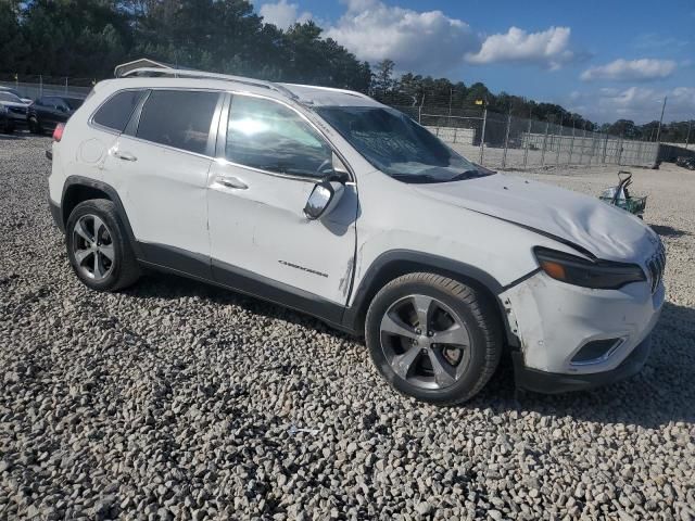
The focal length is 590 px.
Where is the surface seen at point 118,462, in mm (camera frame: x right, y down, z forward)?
(-1077, 955, 2770)

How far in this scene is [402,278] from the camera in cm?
340

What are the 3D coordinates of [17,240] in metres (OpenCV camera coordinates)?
(-3.49, -0.21, 6.22)

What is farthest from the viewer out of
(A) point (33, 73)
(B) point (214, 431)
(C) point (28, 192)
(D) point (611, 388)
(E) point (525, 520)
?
(A) point (33, 73)

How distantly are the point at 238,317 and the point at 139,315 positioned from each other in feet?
2.44

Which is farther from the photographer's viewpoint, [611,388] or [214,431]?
[611,388]

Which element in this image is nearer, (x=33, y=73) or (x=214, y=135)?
(x=214, y=135)

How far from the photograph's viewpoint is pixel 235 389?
348cm

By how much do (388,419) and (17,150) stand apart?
16.1 metres

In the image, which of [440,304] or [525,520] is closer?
[525,520]

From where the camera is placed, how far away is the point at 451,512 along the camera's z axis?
258 cm

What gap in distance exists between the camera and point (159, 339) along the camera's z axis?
408cm

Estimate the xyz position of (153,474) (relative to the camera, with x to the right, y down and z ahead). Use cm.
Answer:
(-89, 98, 269)

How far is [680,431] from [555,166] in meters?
27.1

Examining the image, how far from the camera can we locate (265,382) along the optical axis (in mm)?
3568

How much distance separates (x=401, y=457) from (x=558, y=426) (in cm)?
101

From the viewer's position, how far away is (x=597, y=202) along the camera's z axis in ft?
13.2

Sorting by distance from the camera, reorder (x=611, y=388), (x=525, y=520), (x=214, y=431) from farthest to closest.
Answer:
(x=611, y=388) > (x=214, y=431) > (x=525, y=520)

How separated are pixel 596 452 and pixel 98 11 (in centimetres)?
8126

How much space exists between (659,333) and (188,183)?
3.79 meters

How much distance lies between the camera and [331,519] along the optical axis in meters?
2.50

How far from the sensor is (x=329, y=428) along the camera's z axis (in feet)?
10.4

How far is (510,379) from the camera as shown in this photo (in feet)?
12.6
